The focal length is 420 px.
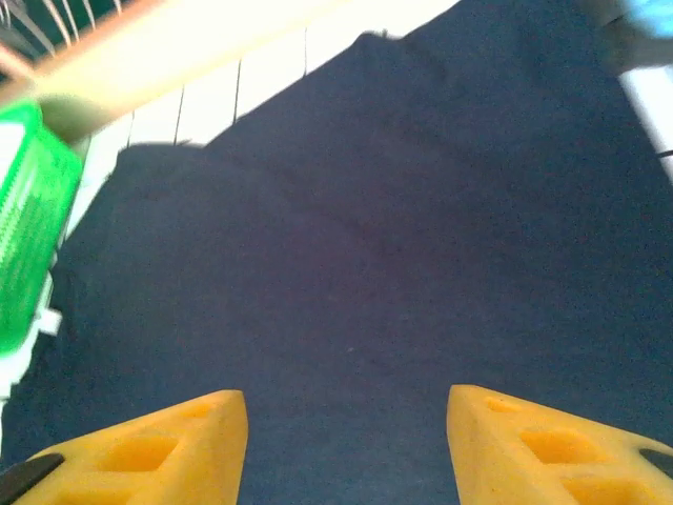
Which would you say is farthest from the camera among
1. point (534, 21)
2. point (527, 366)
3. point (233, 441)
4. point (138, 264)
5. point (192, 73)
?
point (192, 73)

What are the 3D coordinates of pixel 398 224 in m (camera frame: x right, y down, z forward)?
(0.051, -0.027, 0.343)

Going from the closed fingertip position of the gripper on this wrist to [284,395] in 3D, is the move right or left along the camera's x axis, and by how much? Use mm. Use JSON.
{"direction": "left", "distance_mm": 44}

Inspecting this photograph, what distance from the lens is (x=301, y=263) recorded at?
0.373 m

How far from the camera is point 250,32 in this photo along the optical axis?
0.515 meters

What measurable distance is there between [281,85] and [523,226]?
324 mm

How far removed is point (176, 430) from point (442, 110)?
354mm

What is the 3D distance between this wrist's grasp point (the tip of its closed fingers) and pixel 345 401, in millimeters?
227

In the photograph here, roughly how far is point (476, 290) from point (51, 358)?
49.0cm

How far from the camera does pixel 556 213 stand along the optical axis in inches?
11.32

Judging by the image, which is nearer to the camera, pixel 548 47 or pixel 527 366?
pixel 527 366

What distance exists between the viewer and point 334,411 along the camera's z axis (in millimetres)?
309

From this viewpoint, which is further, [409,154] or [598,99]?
[409,154]

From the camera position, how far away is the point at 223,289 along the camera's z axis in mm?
404

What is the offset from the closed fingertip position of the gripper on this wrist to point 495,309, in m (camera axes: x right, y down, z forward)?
(0.107, 0.002, 0.190)

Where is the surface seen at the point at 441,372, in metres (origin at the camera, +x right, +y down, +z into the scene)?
(0.072, 0.080, 0.285)

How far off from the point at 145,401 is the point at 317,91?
14.22 inches

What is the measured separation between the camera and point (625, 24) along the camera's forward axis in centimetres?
27.7

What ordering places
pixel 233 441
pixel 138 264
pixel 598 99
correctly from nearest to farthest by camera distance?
pixel 233 441 < pixel 598 99 < pixel 138 264

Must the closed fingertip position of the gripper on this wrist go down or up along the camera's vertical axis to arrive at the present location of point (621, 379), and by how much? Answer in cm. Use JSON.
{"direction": "down", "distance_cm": 3.6}

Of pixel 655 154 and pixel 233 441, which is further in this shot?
pixel 655 154

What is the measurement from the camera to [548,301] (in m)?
0.270

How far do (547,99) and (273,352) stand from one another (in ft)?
0.985

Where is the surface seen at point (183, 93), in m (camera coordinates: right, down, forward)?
(-0.212, -0.228, 0.574)

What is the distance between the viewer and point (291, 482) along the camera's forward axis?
0.987ft

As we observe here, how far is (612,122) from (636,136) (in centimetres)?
1.9

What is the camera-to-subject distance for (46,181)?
22.31 inches
